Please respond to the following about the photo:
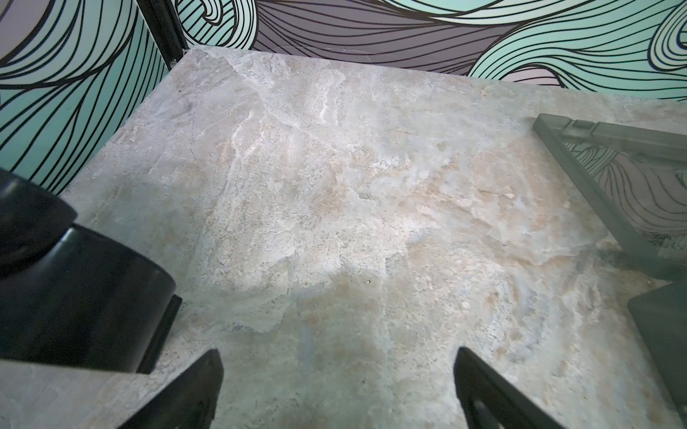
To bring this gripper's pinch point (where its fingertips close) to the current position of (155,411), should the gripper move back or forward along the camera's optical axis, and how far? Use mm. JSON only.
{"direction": "back", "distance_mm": 31}

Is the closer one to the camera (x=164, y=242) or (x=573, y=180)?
(x=164, y=242)

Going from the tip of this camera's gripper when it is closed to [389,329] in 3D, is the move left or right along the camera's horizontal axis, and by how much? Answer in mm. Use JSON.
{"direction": "right", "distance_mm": 34}

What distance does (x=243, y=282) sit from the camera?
0.556 feet

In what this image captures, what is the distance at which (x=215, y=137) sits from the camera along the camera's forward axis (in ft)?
0.811

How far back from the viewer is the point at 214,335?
0.151 meters

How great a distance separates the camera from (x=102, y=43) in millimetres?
271

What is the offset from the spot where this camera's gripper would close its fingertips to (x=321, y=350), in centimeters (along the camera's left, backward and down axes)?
(1.0, -5.6, 2.5)

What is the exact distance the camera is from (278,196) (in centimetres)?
21.2

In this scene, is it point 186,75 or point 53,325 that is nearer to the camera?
point 53,325

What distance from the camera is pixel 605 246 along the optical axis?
0.676 feet

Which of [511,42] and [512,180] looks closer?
[512,180]

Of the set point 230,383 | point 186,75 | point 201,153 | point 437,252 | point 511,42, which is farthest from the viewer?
point 511,42

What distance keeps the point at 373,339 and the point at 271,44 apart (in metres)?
0.402

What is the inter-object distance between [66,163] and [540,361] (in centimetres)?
44.4

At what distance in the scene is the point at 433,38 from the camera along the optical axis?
34.5cm

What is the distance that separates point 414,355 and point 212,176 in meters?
0.211

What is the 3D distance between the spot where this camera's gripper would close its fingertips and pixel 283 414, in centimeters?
6.8

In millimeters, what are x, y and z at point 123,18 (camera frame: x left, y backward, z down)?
(262, -294, -232)

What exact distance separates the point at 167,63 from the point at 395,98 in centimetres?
34.7

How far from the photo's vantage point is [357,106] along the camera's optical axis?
0.960ft

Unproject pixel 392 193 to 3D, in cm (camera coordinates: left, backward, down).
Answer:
(-4.9, -22.2, -2.3)

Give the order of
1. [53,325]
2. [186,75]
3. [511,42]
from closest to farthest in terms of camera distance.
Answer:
[53,325] < [186,75] < [511,42]

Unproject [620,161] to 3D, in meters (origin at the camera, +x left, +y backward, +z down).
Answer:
(-0.312, -0.266, -0.061)

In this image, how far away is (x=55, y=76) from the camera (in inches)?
9.16

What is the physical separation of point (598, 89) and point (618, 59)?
0.039 metres

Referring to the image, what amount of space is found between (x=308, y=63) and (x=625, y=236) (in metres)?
0.377
